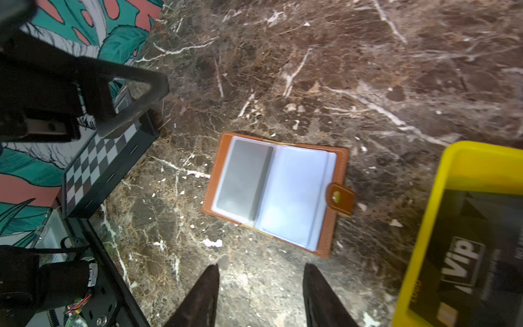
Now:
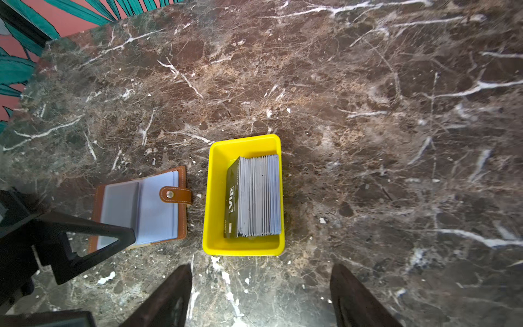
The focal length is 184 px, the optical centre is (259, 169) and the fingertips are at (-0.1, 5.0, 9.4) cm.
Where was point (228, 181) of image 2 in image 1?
[450, 217]
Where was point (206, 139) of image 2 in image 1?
[398, 119]
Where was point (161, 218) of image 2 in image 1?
[296, 210]
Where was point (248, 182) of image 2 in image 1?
out of view
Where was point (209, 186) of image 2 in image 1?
[429, 220]
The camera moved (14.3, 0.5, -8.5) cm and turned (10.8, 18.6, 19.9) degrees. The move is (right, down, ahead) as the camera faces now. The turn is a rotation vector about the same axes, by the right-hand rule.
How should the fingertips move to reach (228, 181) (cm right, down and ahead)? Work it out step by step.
Same point in image 1: (450, 217)
Lens distortion: small
With the camera's turn undone = (450, 217) rotated by (-10.8, -18.6, -19.9) degrees = (367, 193)
Disparity in x = 367 − 228 = 139 px
Pixels from centre = 367 − 259 = 108 px
Depth = (focal length × move right − pixels from centre × move ahead) ÷ disparity = (184 × 14.3 − 108 × (-8.5)) ÷ 139 = (2631.2 − (-918)) ÷ 139 = 3549.2 ÷ 139 = 25.5 cm
Right of the camera = (x − centre x) × depth ÷ focal length = (228 − 259) × 25.5 ÷ 184 = -4.3 cm
Down from the camera = (y − centre y) × depth ÷ focal length = (181 − 169) × 25.5 ÷ 184 = 1.7 cm
Offset = (right, down, depth) − fingertips = (-4.3, 1.7, 25.5) − (-0.1, 5.0, 9.4) = (-4.2, -3.3, 16.1) cm
Between the fingers? no
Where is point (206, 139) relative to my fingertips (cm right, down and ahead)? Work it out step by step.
Same point in image 1: (398, 119)
Lens distortion: small
With the camera's turn undone = (398, 119) rotated by (-10.8, -18.6, -19.9) degrees = (303, 132)
Disparity in x = 303 − 206 = 97 px
Pixels from centre = 303 − 259 = 44 px
Depth = (focal length × move right − pixels from centre × move ahead) ÷ disparity = (184 × 14.3 − 44 × (-8.5)) ÷ 97 = (2631.2 − (-374)) ÷ 97 = 3005.2 ÷ 97 = 31.0 cm
Right of the camera ≈ -8.9 cm
Down from the camera ≈ -4.7 cm
Offset = (right, down, depth) − fingertips = (-8.9, -4.7, 31.0) − (-0.1, 5.0, 9.4) = (-8.8, -9.7, 21.6) cm
Between the fingers? no
